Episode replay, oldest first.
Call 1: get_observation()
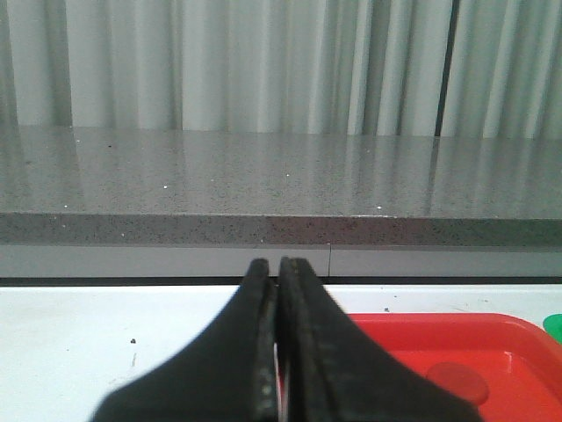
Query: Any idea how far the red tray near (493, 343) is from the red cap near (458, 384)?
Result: about 179 millimeters
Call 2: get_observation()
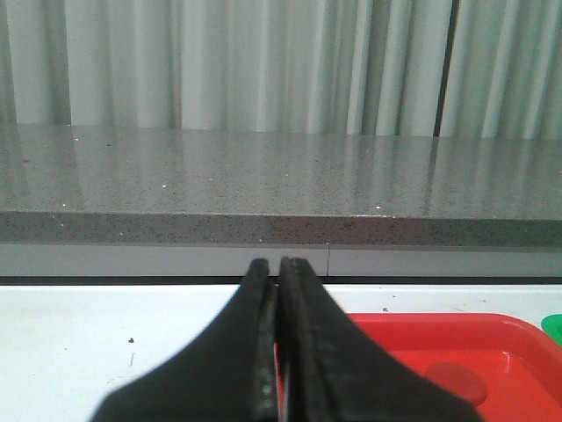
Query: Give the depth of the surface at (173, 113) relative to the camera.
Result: about 1126 millimeters
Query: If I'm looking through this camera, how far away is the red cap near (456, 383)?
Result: about 283 millimeters
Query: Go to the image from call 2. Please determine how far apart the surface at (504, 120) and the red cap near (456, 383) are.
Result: about 1086 millimeters
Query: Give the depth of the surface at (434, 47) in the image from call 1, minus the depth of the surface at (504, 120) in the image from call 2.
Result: -168 millimeters
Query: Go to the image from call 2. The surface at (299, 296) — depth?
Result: about 96 millimeters
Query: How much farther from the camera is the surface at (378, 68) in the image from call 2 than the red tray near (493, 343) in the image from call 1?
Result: 689 millimeters
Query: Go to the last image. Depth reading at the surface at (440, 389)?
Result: about 62 millimeters
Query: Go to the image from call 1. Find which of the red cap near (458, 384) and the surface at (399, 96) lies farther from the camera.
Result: the surface at (399, 96)
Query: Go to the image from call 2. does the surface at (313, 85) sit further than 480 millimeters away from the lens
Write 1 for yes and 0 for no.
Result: 1
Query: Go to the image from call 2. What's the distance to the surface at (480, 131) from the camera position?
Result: about 1189 millimeters
